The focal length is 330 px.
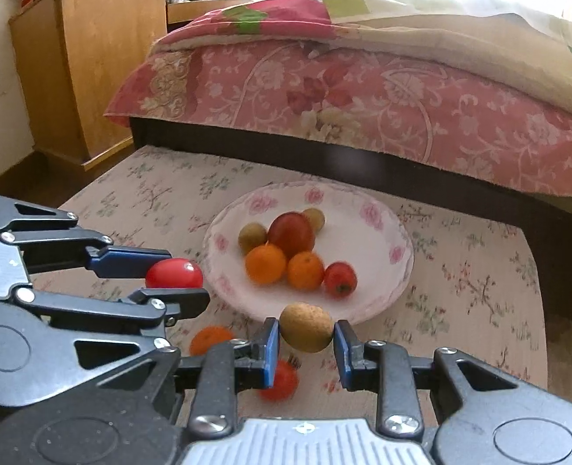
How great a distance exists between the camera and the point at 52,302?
95 mm

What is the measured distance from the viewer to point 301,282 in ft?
0.86

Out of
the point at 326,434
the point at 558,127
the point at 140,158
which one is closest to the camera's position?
the point at 326,434

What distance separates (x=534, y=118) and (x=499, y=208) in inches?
4.53

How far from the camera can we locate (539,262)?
1.050ft

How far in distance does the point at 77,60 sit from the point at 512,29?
0.89 meters

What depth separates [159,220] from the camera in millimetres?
356

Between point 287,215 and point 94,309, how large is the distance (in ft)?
0.66

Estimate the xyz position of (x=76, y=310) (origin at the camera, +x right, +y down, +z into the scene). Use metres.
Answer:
(-0.077, 0.027, 0.099)

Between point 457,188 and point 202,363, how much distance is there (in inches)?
13.41

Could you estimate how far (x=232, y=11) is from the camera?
0.37 metres

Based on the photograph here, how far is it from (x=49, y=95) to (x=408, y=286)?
1.01 metres

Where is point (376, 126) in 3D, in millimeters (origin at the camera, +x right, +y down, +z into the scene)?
(100, -120, 344)

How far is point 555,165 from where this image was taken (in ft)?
0.85

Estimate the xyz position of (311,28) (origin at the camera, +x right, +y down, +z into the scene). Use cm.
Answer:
(2.5, -22.9, 31.5)

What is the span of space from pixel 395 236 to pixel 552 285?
263 mm

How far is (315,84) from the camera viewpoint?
1.169ft

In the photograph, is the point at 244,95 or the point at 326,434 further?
the point at 244,95

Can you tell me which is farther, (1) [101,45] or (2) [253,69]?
(1) [101,45]

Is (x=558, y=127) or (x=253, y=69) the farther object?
(x=253, y=69)

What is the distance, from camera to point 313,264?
26.2 cm

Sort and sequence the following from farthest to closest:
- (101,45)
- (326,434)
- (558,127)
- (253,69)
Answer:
(101,45), (253,69), (558,127), (326,434)

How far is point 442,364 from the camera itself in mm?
77
